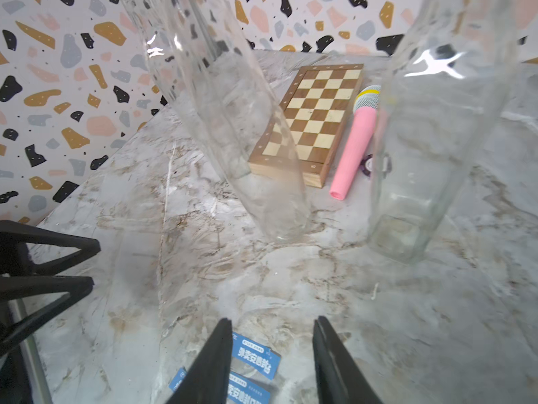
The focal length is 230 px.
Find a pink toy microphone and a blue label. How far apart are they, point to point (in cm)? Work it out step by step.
Pink toy microphone: pixel (366, 101), depth ~ 32.5 cm
Blue label: pixel (254, 354), depth ~ 23.9 cm
Offset across the image ~ 32.1 cm
Depth offset = 32.5 - 23.9 = 8.6 cm
Straight-line distance = sqrt(offset across the image**2 + depth offset**2) = sqrt(32.1**2 + 8.6**2) = 33.2 cm
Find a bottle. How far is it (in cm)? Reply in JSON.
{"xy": [452, 78], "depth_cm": 10.3}
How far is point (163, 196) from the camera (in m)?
0.413
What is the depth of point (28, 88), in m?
0.474
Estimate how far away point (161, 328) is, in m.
0.283
